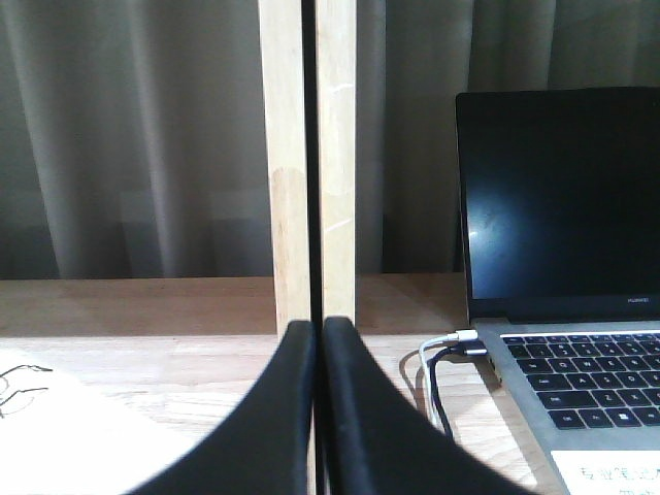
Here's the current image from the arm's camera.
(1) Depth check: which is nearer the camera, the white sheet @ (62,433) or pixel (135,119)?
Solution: The white sheet @ (62,433).
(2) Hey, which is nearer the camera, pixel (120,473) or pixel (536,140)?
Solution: Pixel (120,473).
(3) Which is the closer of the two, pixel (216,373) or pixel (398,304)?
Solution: Pixel (216,373).
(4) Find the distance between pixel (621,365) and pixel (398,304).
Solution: Roughly 0.198 m.
